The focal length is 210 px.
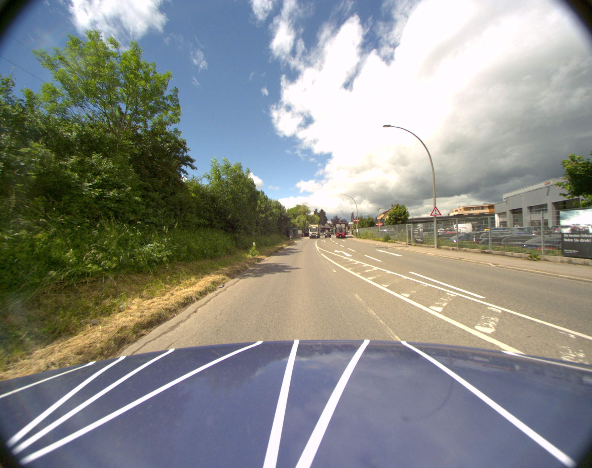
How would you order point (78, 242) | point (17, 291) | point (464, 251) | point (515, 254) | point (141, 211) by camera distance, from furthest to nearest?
point (464, 251) → point (515, 254) → point (141, 211) → point (78, 242) → point (17, 291)

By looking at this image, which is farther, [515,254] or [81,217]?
[515,254]

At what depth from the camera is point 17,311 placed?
3.21 metres

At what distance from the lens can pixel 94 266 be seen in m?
4.65

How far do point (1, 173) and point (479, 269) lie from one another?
14505mm

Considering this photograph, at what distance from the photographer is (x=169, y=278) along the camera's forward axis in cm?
659

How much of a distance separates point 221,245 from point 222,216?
4457 mm

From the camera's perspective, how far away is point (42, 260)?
4012mm

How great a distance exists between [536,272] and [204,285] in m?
11.4

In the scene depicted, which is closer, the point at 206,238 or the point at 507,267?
the point at 507,267

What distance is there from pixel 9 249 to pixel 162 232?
4617 mm

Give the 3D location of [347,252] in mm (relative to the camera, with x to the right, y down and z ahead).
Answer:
(4109, 1288, 16899)

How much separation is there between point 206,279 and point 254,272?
7.68 ft

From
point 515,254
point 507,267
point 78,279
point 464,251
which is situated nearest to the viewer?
point 78,279

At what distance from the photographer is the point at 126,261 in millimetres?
5727

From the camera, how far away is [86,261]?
473cm

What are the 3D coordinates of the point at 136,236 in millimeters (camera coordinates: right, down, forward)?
(-5165, 3, 6684)

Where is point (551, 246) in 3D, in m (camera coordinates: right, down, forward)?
(10.45, 0.41, 8.54)

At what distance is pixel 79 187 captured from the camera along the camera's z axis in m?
5.70

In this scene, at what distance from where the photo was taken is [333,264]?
10769 millimetres

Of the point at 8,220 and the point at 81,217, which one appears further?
the point at 81,217

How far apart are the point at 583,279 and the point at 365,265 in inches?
259

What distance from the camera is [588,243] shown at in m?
7.37
